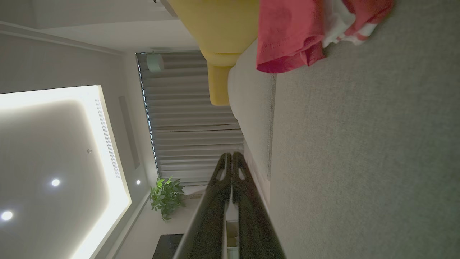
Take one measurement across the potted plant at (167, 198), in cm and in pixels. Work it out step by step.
True size ≈ 58.2 cm
Endpoints: (151, 201), (182, 196)
Size in the image = √((182 − 151)² + (201 − 196)²) = 31 px
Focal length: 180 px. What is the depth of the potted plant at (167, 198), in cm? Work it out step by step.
Depth = focal length × true size ÷ size in the image = 180 × 58.2 ÷ 31 = 337.9 cm
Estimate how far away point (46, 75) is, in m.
1.794
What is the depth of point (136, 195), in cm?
368.1
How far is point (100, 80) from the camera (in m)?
2.646
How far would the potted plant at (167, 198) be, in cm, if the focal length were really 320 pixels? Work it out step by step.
Depth = focal length × true size ÷ size in the image = 320 × 58.2 ÷ 31 = 600.8 cm
